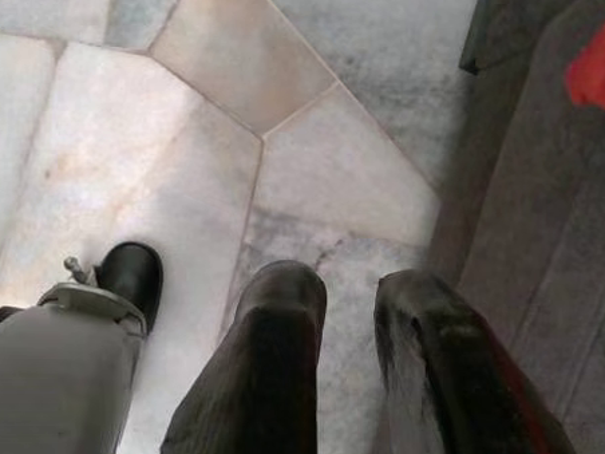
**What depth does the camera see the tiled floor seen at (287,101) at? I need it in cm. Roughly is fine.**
65 cm.

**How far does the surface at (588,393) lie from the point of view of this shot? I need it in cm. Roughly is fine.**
26 cm.

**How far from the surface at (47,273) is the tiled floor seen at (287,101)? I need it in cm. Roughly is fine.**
About 34 cm.

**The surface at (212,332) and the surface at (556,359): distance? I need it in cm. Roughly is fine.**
I get 44 cm.

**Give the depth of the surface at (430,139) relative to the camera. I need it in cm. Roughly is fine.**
The depth is 68 cm.

